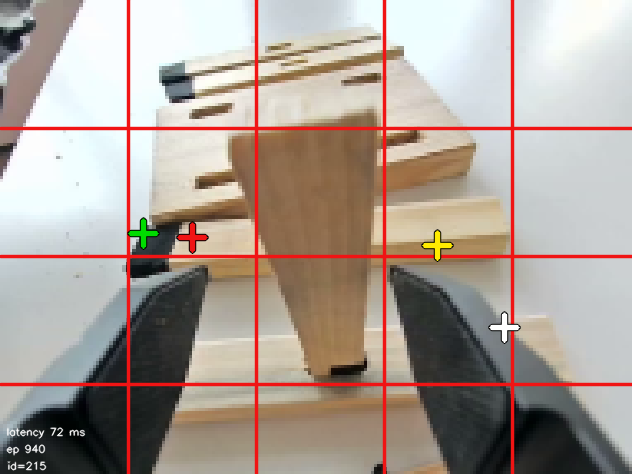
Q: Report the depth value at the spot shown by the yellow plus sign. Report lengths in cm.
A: 17.3
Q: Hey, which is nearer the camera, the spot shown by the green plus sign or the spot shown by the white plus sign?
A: spot shown by the white plus sign
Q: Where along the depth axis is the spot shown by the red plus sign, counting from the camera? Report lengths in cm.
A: 18.9
